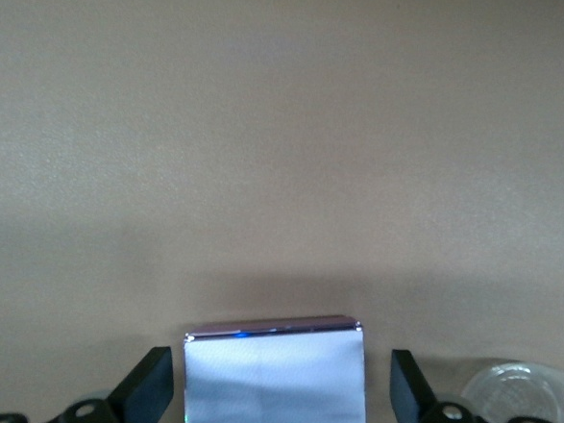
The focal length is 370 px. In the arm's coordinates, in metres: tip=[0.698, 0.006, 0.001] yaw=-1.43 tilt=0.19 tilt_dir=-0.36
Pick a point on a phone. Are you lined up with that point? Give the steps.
Phone: at (276, 389)
Where the gripper would land: (285, 359)
Offset right in the picture ≈ -0.004 m
Offset up in the picture ≈ -0.008 m
Picture right, in the arm's axes = (cos(yaw), sin(yaw)) = (cos(-1.43), sin(-1.43)) = (0.140, -0.990)
Picture up, in the arm's axes = (-sin(yaw), cos(yaw)) = (0.990, 0.140)
Move = offset right × picture right + offset up × picture up = -0.004 × (0.140, -0.990) + (-0.008) × (0.990, 0.140) = (-0.008, 0.003) m
New position = tip + move = (0.698, 0.006) + (-0.008, 0.003) = (0.690, 0.009) m
Length of the move = √((-0.008)² + 0.003²) = 0.009 m
Lined up (within 0.02 m)? 0.009 < 0.02, so yes
